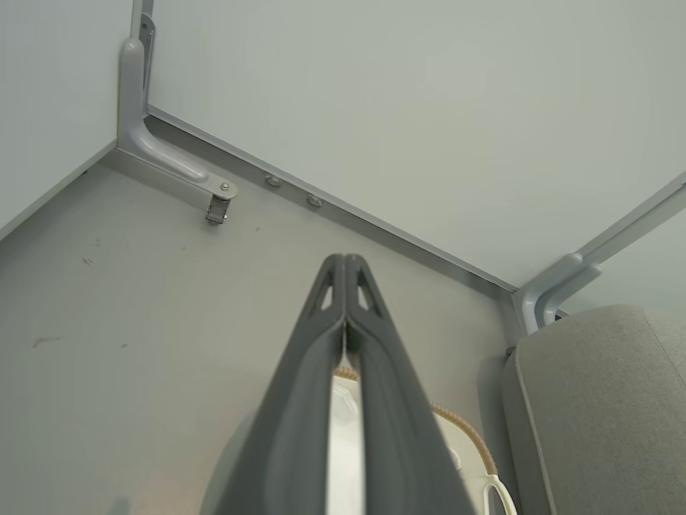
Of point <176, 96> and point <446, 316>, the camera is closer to point <176, 96>.
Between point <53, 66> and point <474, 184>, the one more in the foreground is point <53, 66>.
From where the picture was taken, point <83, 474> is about 36.0 cm away.
